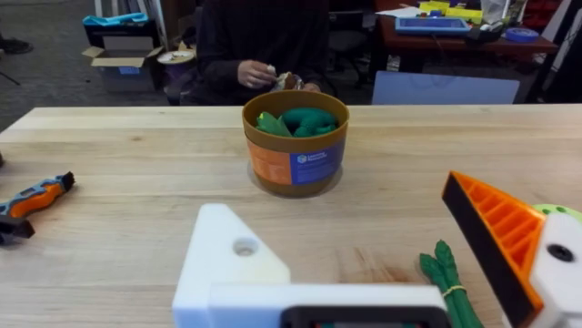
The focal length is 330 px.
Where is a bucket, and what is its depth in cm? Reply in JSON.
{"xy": [296, 163], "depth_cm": 39.6}
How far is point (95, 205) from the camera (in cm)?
43.0
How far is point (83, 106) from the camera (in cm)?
265.0
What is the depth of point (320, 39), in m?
1.267
